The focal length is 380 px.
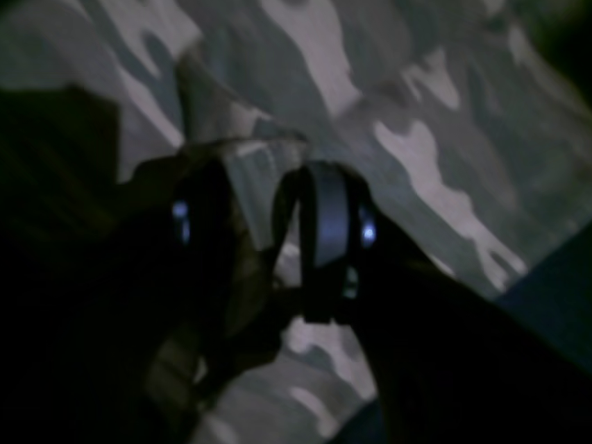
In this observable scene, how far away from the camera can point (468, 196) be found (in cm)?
16.6

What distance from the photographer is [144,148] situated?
13.6 centimetres

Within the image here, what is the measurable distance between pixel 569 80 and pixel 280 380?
0.581 feet

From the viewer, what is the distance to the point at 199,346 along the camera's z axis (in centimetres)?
14.5

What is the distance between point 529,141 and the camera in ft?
0.55

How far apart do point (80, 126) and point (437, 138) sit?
13.9 centimetres

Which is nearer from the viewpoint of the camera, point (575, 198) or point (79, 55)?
point (79, 55)

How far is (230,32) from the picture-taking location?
0.446 feet

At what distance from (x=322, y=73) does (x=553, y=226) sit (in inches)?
4.92

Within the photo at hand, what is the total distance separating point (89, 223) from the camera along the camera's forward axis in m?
0.14

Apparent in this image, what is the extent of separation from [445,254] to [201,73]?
0.12 metres

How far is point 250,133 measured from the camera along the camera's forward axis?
14.2 centimetres

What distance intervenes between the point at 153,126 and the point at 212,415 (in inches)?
4.62

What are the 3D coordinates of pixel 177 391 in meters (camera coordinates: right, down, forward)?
(-0.047, 0.067, 0.145)

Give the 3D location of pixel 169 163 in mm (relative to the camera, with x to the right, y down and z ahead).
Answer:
(-48, -22, 138)

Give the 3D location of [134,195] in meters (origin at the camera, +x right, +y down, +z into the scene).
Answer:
(-0.060, -0.010, 0.137)

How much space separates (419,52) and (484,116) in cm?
3.9

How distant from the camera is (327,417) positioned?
0.17 m

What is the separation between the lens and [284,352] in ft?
0.51

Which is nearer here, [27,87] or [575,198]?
[27,87]
